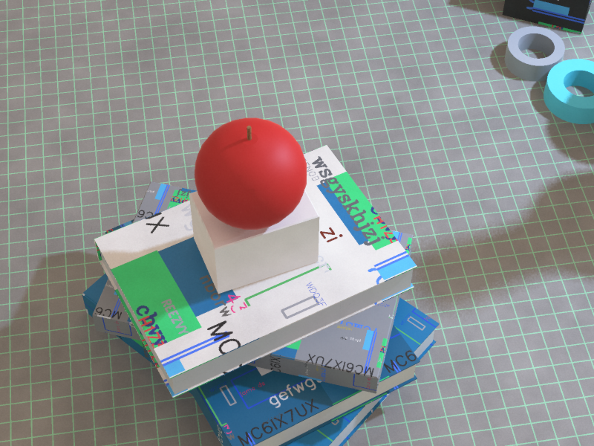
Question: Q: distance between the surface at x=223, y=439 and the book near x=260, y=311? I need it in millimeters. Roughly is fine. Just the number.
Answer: 88

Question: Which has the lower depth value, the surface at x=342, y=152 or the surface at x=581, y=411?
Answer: surface at x=581, y=411

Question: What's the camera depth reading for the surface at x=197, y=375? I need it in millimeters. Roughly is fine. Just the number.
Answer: 744

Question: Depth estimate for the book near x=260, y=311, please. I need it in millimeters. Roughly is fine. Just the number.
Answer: 758

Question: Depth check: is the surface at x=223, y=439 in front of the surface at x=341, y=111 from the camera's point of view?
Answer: yes

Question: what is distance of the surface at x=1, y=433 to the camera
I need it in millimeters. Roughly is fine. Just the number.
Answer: 808

